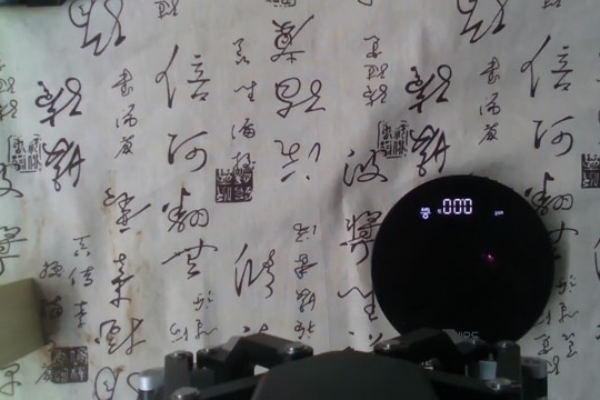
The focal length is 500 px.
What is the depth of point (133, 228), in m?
0.416
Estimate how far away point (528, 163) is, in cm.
41.7
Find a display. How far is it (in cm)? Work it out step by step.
Location: (463, 257)
Edges: (374, 248), (553, 266)
Apparent span = sqrt((553 - 374)^2 + (266 - 248)^2) = 180 px
Physical span: about 14.4 cm
Depth = focal length * physical span / apparent span = 500 * 14.4 / 180 = 40.0 cm
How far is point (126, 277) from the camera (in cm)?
41.6
